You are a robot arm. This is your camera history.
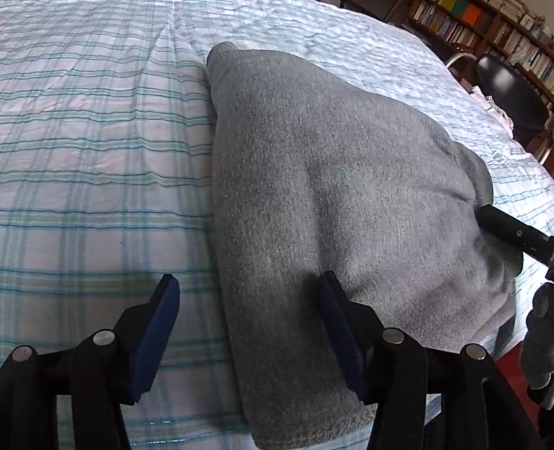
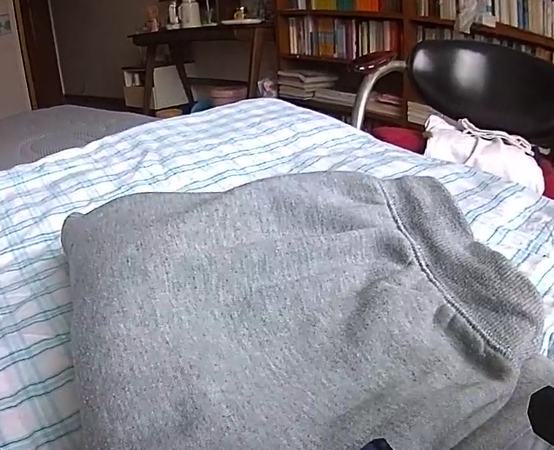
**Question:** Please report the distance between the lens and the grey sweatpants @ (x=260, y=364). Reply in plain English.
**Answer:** The z-distance from the camera to the grey sweatpants @ (x=260, y=364) is 17.7cm.

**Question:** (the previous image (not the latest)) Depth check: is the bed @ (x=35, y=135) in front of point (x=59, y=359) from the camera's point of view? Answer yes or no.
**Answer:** no

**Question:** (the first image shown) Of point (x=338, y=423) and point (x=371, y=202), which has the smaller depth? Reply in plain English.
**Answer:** Comparing how far point (x=338, y=423) and point (x=371, y=202) are from the camera, the nearer is point (x=338, y=423).

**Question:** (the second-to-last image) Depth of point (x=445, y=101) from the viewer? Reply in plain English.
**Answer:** From the lens, point (x=445, y=101) is about 51.3cm away.

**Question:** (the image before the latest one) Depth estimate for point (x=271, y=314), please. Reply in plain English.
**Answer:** The camera sees point (x=271, y=314) at a depth of 11.1cm.

